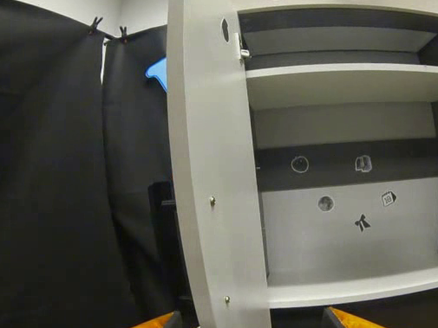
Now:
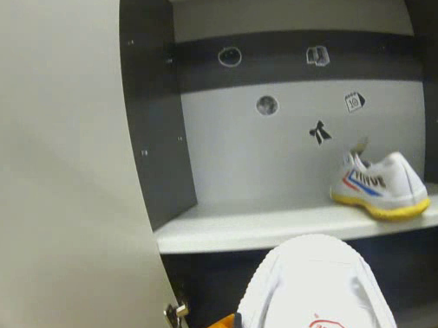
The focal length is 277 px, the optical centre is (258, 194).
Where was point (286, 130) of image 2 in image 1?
[339, 222]
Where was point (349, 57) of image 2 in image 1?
[386, 163]
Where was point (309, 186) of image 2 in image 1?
[354, 263]
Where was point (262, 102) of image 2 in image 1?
[322, 201]
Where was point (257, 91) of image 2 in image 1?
[318, 192]
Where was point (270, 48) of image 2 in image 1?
[329, 160]
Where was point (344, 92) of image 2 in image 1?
[381, 191]
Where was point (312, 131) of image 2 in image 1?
[357, 222]
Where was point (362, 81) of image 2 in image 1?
[395, 182]
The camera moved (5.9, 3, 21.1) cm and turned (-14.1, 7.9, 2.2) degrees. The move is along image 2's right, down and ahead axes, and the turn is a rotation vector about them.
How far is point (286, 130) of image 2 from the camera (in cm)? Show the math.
Match in image 1: (339, 222)
Lens distortion: too large to triangulate
Depth by eye ~ 48.2 cm
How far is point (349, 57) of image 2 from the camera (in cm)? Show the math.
Match in image 1: (386, 163)
Lens distortion: too large to triangulate
Depth by eye ~ 43.0 cm
